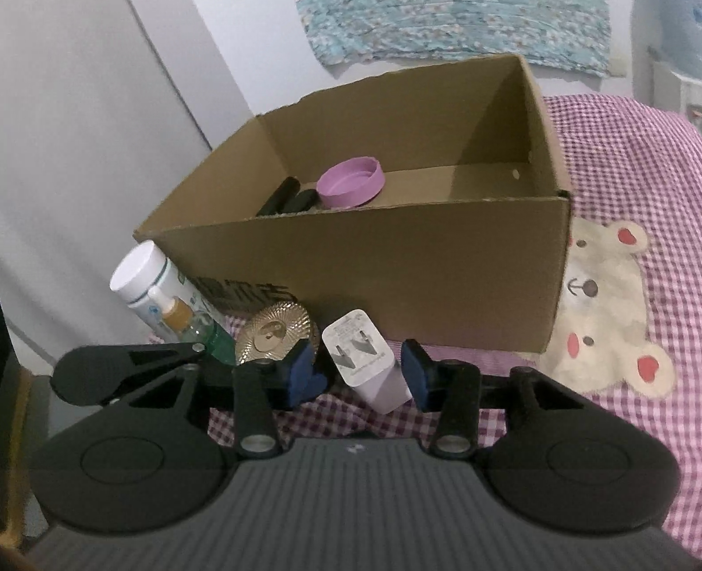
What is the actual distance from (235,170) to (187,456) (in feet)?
1.194

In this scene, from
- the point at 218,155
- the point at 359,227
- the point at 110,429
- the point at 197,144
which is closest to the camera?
the point at 110,429

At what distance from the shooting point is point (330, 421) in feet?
0.725

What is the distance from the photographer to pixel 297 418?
0.754 feet

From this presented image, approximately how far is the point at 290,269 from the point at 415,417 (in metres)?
0.123

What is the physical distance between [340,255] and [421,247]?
45 millimetres

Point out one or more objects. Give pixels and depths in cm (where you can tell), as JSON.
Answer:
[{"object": "sewn bear", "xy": [604, 307], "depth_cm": 18.5}, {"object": "ribbed gold disc", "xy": [274, 334]}, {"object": "small amber bottle", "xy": [173, 310], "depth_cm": 22.1}, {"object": "white bottle", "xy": [143, 277], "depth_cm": 21.3}, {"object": "green bottle", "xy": [214, 343], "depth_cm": 24.2}, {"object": "cardboard box", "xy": [351, 271], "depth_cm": 18.1}]

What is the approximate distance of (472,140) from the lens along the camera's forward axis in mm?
296

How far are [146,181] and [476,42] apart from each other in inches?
54.86

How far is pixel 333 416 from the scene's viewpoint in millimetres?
222

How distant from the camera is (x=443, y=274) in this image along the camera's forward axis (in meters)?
0.157

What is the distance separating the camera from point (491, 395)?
0.290 feet

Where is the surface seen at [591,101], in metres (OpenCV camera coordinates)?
(0.359, -0.273, 0.335)

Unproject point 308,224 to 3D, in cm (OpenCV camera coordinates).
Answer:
(-2.1, -3.0, 16.2)

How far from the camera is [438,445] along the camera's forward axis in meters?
0.059

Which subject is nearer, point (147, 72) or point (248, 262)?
point (248, 262)

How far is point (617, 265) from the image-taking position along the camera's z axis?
19.7 cm
